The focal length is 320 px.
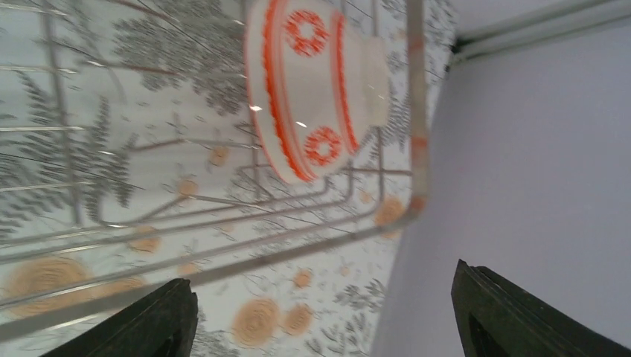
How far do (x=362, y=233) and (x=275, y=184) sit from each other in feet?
0.372

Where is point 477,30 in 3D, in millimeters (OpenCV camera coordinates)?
(208, -196, 410)

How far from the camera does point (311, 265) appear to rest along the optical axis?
0.298 meters

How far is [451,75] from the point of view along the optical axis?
448 millimetres

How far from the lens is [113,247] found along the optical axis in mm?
209

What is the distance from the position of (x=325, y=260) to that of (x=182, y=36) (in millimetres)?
222

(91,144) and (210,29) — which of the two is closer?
(91,144)

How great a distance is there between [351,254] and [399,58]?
21.5cm

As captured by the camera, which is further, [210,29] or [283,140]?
[210,29]

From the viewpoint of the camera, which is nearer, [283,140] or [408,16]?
[283,140]

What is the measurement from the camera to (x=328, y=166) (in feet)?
0.587

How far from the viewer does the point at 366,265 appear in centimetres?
33.7

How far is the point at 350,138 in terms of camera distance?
175 mm

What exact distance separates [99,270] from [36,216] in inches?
1.90

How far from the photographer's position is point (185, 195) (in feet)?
0.761

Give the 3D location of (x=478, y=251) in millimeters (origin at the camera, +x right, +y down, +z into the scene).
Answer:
(174, 76, 344)

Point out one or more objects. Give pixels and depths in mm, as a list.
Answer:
- red-patterned bowl (312, 89): 153 mm

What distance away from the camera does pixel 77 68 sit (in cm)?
19.2
